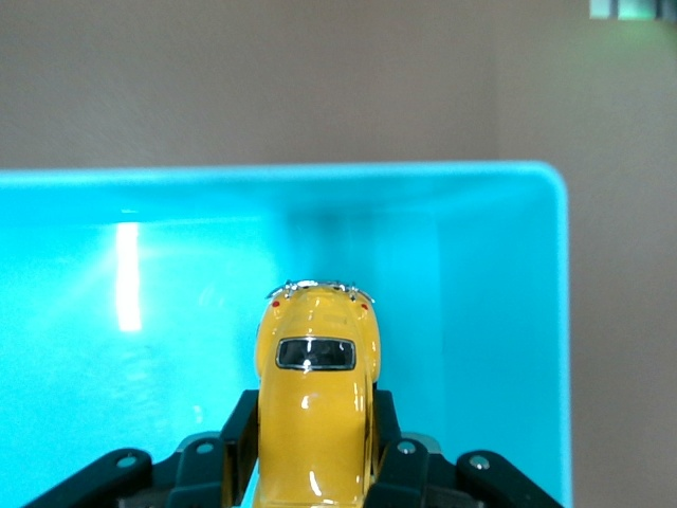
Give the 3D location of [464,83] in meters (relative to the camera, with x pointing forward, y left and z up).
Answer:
(0.254, -0.077, 0.109)

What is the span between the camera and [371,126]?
243 millimetres

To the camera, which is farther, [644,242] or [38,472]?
[644,242]

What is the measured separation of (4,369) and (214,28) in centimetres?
20.9

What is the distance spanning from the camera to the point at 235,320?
22.2 centimetres

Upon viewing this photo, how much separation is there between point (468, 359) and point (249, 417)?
13.4 cm

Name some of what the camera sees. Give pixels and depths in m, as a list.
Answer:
- car (315,402): 0.131 m

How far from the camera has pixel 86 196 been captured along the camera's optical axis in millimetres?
152

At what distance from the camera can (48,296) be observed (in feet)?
0.672

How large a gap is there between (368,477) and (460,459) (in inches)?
1.41

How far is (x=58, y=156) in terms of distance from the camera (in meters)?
0.210

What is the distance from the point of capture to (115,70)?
0.216 m

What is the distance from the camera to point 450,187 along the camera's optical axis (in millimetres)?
186

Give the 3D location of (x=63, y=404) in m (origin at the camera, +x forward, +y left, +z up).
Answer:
(0.210, 0.144, -0.076)

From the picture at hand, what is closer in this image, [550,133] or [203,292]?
[203,292]

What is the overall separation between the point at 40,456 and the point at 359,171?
21.8 cm

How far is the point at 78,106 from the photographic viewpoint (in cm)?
21.2
